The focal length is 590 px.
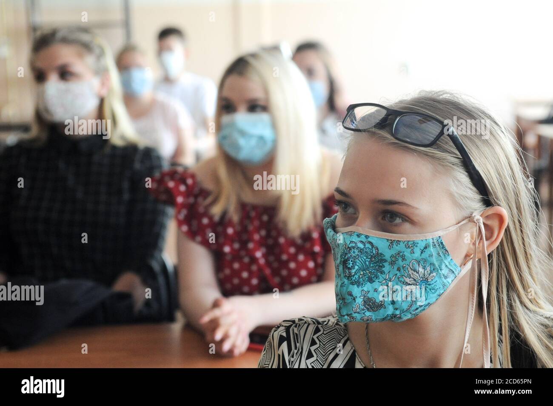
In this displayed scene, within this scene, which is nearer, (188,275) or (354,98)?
(188,275)

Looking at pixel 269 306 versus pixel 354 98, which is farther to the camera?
pixel 354 98

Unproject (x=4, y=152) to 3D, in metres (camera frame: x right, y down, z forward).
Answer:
(-0.92, -0.17, 1.99)

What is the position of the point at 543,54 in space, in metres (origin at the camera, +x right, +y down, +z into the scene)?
(2.85, -1.58, 6.27)

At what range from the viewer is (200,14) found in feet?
22.7

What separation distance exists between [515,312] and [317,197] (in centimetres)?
65

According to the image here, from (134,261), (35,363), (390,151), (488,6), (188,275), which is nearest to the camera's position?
(390,151)

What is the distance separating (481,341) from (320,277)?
1.94 ft

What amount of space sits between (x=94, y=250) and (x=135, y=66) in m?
2.38

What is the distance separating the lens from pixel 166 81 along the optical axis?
5.05 metres

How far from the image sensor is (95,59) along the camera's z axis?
201 cm

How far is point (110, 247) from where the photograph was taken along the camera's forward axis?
1.89 metres

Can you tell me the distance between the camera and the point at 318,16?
6832mm

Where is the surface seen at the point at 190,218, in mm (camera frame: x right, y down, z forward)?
(-215, 38, 1473)

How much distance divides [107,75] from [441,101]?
1.45 m

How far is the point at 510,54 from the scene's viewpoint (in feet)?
20.4

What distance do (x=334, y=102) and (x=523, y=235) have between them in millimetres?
2263

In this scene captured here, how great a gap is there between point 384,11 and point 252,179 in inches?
220

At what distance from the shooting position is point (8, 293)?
4.58 ft

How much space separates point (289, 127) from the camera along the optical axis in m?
1.51

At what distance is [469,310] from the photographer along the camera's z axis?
0.90 meters

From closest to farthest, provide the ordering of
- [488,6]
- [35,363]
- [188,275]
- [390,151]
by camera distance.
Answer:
[390,151] → [35,363] → [188,275] → [488,6]

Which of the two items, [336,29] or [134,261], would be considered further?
[336,29]
